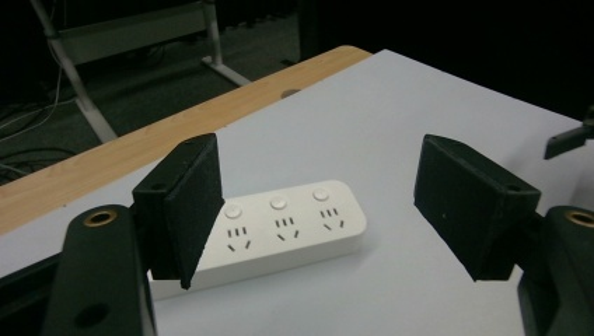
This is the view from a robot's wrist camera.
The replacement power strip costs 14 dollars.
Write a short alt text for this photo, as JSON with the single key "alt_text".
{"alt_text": "A white power strip on a pale tabletop, seen between two black gripper fingers"}
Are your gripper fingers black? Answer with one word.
Yes
Is the spot at pixel (x=259, y=74) or is the spot at pixel (x=471, y=185) the farther one from the camera?
the spot at pixel (x=259, y=74)
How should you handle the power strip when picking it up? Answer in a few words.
Grip its sides, avoiding the sockets
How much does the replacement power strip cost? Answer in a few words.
14 dollars
Could you estimate how far the power strip seen at (x=283, y=227) is from the camera? A rough figure will do. Don't use digits.
eleven inches
